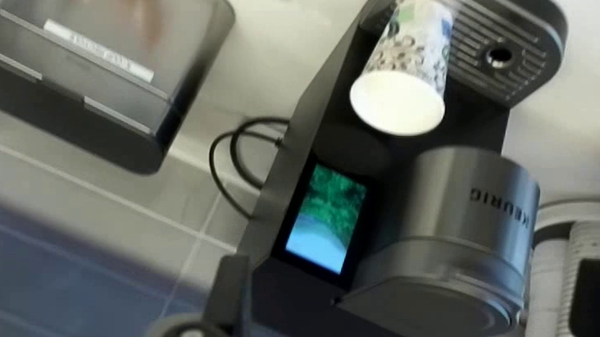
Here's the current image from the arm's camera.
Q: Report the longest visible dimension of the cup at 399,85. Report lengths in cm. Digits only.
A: 13.4
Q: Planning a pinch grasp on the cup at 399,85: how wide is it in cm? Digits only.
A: 7.3
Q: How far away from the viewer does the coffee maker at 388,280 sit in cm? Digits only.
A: 48.3
